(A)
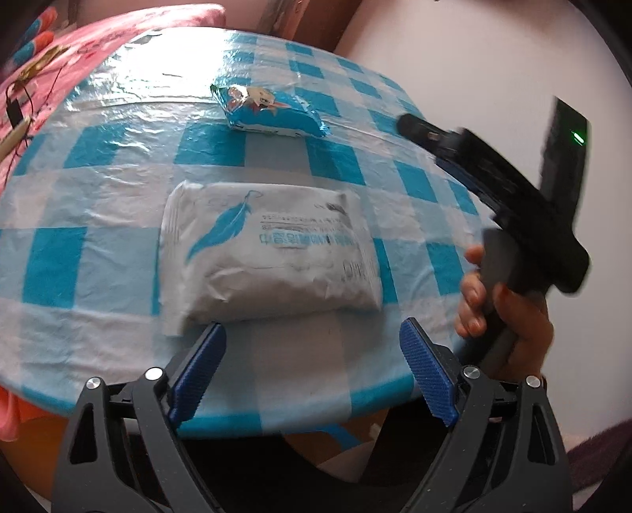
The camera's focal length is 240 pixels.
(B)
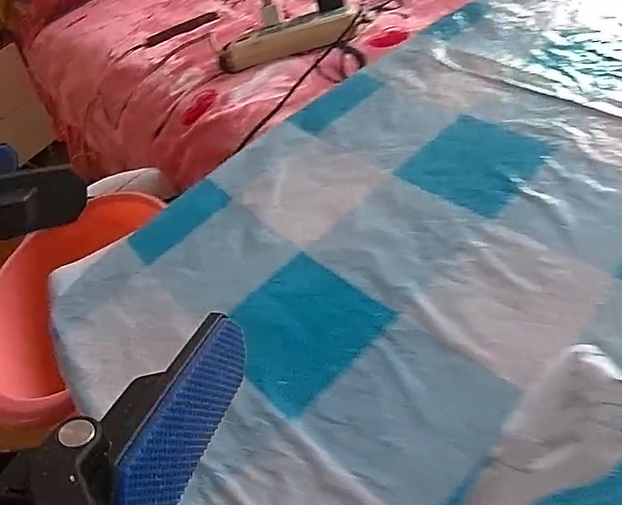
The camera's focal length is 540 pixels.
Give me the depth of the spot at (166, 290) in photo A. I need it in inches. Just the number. 4.3
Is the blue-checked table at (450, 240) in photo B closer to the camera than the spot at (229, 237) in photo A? no
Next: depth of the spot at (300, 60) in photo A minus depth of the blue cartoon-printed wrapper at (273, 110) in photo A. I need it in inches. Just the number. 5.3
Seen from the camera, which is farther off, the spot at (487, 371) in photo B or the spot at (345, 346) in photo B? spot at (345, 346) in photo B
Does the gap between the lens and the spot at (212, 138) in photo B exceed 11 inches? yes
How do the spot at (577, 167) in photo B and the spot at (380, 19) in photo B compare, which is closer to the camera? spot at (577, 167) in photo B
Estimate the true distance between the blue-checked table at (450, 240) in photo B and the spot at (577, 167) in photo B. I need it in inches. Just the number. 2.7
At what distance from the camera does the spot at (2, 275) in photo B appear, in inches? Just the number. 16.7
